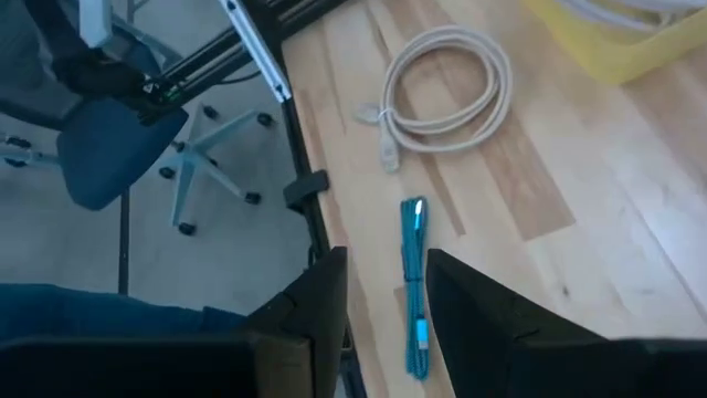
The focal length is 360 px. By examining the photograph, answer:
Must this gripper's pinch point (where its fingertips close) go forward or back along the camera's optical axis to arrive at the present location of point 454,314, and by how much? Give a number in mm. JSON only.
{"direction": "back", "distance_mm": 26}

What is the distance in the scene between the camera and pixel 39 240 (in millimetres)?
2495

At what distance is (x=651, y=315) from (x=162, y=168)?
6.824 feet

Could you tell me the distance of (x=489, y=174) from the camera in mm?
357

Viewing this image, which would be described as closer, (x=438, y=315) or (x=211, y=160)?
(x=438, y=315)

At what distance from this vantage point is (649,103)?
12.06 inches

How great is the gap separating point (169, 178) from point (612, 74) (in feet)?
6.633

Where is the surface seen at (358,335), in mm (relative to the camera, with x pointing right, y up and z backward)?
(6, -143, -382)

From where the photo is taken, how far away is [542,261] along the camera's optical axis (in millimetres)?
316

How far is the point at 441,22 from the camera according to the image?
42.8 centimetres

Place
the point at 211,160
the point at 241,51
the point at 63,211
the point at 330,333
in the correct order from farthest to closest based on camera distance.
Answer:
1. the point at 63,211
2. the point at 211,160
3. the point at 241,51
4. the point at 330,333

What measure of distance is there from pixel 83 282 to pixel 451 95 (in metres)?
2.475

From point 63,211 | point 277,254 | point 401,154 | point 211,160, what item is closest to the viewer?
point 401,154

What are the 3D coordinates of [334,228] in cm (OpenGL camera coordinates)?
(-2.2, -3.2, -42.9)

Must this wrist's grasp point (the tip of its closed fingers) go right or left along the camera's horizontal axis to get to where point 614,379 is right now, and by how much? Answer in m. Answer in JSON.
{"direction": "right", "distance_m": 0.019}

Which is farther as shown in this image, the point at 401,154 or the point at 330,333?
the point at 401,154

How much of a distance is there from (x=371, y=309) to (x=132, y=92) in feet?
1.600

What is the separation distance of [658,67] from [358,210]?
0.309 m

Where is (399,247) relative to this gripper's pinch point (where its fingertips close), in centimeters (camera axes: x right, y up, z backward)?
(3.9, -3.0, -27.5)

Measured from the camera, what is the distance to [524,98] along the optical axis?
359 mm

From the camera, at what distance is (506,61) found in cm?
35.3

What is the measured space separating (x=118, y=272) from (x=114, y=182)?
92.9 centimetres

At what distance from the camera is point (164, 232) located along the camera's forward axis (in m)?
1.846

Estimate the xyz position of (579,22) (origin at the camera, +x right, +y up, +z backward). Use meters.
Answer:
(0.223, 0.175, -0.350)

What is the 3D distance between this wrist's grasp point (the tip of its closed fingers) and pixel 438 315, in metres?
0.022

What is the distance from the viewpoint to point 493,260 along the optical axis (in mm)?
336
